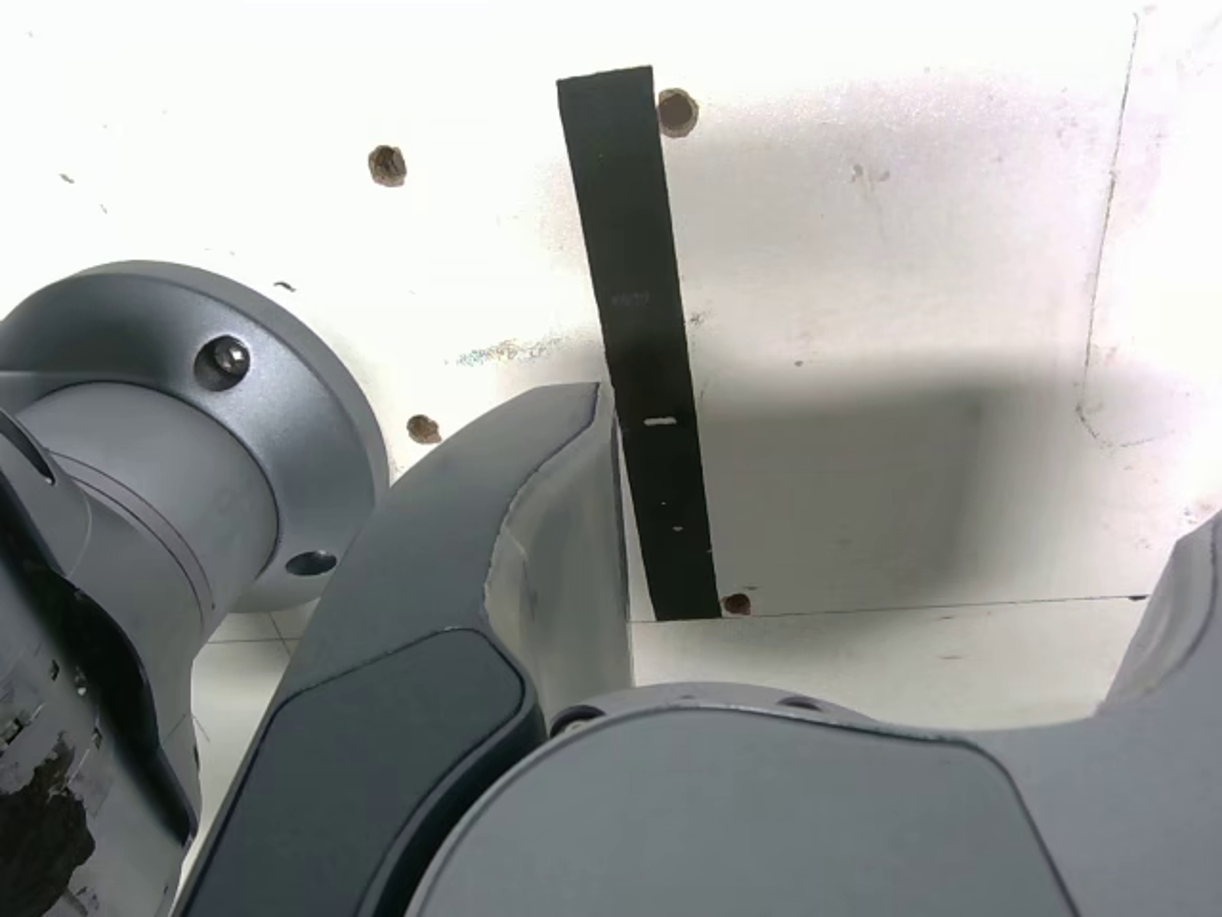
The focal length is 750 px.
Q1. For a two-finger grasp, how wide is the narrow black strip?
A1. 1.9 centimetres

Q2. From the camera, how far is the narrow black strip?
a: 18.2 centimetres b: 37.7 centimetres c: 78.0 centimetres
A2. a: 18.2 centimetres

